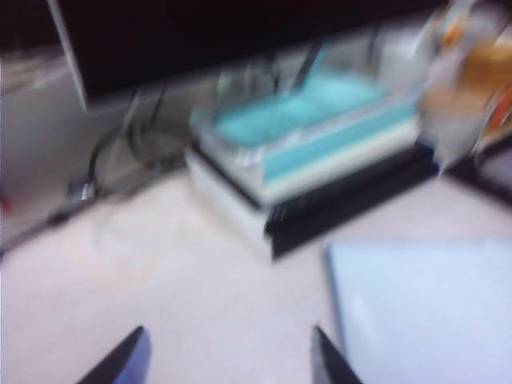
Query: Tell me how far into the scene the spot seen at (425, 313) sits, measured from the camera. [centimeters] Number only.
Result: 33.3
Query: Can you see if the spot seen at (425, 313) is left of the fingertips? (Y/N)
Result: N
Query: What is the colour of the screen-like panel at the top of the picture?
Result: The panel is black.
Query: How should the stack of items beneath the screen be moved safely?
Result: It should be supported from underneath and kept level so that the upper items do not slide off.
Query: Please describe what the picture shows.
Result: The picture is a blurry view of a pale desk with a stack of box-like items near a dark screen, some cables to the left, a flat light-coloured object to the right, and gripper fingers at the bottom edge.
